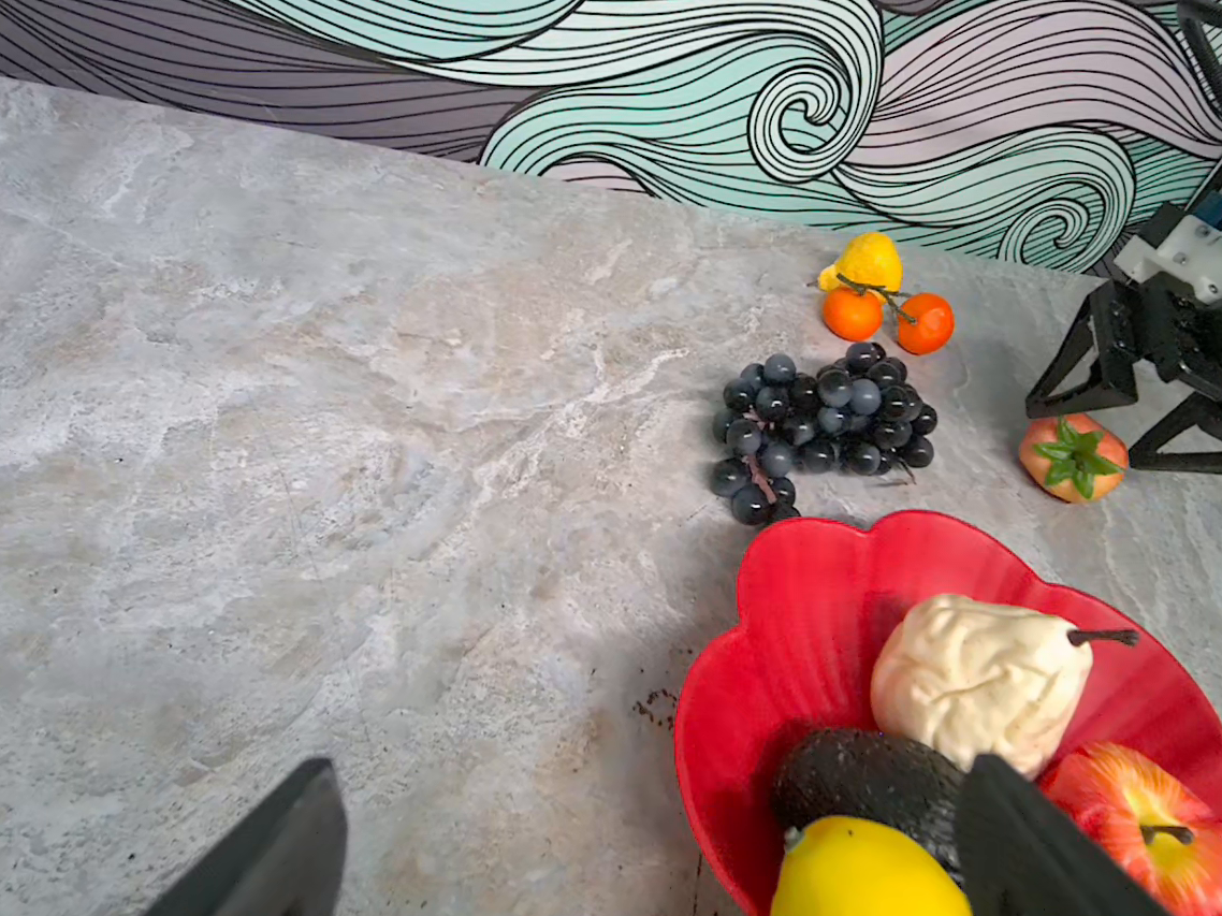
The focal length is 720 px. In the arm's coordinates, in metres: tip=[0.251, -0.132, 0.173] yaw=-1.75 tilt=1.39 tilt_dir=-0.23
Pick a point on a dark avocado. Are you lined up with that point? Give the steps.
Dark avocado: at (883, 779)
Where the gripper would land if lowered straight down: below the picture
Gap right in the picture ≈ 0.119 m
Gap up in the picture ≈ 0.068 m
Picture right, in the arm's axes = (cos(yaw), sin(yaw)) = (cos(-1.75), sin(-1.75)) = (-0.178, -0.984)
Picture up, in the arm's axes = (-sin(yaw), cos(yaw)) = (0.984, -0.178)
Move = gap right × picture right + gap up × picture up = 0.119 × (-0.178, -0.984) + 0.068 × (0.984, -0.178) = (0.046, -0.129) m
Goal = tip + move = (0.251, -0.132) + (0.046, -0.129) = (0.297, -0.261) m
Distance to move = √(0.046² + (-0.129)²) = 0.137 m
Lined up (within 0.02 m)? 0.137 ≥ 0.02, so no
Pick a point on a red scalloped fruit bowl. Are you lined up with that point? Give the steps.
Red scalloped fruit bowl: at (832, 582)
Where the gripper would land if lowered straight down: below the picture
Gap right in the picture ≈ 0.126 m
Gap up in the picture ≈ 0.153 m
Picture right, in the arm's axes = (cos(yaw), sin(yaw)) = (cos(-1.75), sin(-1.75)) = (-0.178, -0.984)
Picture up, in the arm's axes = (-sin(yaw), cos(yaw)) = (0.984, -0.178)
Move = gap right × picture right + gap up × picture up = 0.126 × (-0.178, -0.984) + 0.153 × (0.984, -0.178) = (0.128, -0.151) m
Goal = tip + move = (0.251, -0.132) + (0.128, -0.151) = (0.379, -0.283) m
Distance to move = √(0.128² + (-0.151)²) = 0.198 m
Lined up (within 0.02 m)? 0.198 ≥ 0.02, so no
